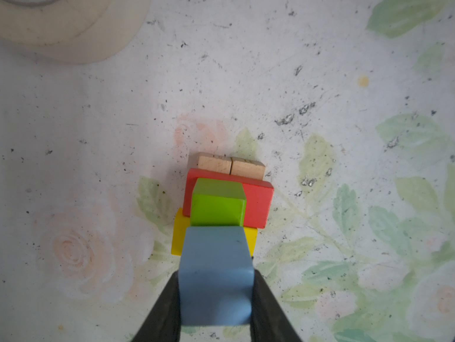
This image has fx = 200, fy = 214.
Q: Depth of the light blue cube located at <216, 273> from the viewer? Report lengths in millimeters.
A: Roughly 79 millimeters.
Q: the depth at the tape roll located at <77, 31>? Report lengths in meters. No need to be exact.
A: Roughly 0.11 meters.
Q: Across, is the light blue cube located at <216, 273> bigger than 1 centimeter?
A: Yes.
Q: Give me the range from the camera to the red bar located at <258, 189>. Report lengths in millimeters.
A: Roughly 136 millimeters.
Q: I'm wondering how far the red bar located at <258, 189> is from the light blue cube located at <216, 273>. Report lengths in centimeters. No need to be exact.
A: Roughly 7 centimeters.
